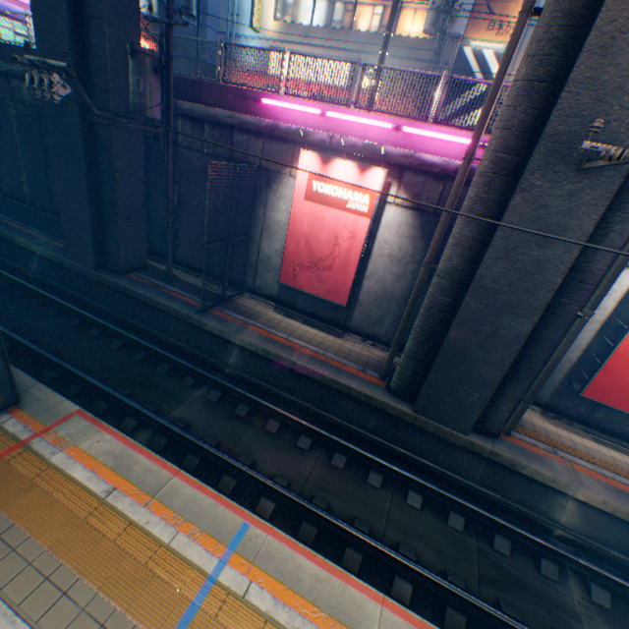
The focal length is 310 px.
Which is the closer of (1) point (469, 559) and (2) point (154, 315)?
(1) point (469, 559)

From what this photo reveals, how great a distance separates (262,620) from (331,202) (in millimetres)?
9413

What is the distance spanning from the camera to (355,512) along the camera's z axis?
23.5 ft

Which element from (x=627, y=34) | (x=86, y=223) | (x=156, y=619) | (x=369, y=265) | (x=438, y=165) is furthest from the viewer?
(x=86, y=223)

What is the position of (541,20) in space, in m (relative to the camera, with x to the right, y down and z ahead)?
(4.02, -5.23, 5.59)

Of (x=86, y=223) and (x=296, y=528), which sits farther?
(x=86, y=223)

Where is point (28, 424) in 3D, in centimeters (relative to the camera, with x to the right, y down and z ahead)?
(-555, 212, 609)

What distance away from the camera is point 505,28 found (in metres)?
16.9

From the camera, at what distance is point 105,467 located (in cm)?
568

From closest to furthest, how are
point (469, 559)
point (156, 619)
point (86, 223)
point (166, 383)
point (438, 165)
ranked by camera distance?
point (156, 619) → point (469, 559) → point (438, 165) → point (166, 383) → point (86, 223)

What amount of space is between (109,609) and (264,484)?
3.38 metres

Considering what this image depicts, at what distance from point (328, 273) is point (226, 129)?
615cm

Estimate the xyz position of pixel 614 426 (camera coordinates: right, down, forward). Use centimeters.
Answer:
(894, 332, 937)

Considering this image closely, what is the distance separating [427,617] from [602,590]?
418 cm

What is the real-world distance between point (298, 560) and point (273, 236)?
9608mm

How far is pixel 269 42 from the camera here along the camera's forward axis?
21.8 meters

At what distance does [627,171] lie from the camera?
214 inches

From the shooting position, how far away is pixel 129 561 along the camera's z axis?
4.55 m

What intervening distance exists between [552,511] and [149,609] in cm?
906

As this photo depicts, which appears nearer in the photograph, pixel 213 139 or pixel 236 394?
pixel 236 394

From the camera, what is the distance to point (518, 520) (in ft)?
26.5

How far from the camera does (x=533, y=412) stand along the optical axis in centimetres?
995

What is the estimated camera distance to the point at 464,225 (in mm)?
7074
